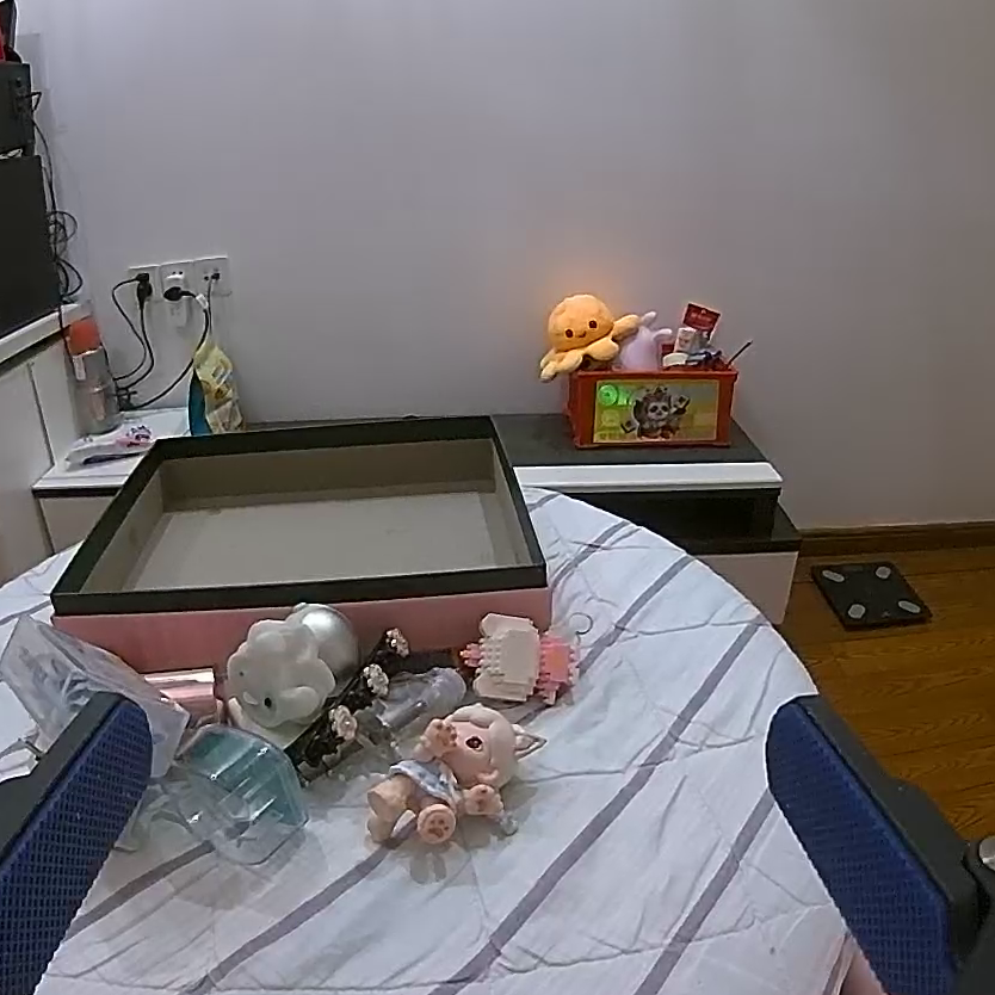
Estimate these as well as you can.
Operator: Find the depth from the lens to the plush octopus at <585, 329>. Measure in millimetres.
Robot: 1387 mm
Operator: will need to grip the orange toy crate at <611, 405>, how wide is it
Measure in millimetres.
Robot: 147 mm
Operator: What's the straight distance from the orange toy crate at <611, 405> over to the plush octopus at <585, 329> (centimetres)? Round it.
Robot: 16 cm
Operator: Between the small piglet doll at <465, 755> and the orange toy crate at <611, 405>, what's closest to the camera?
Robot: the small piglet doll
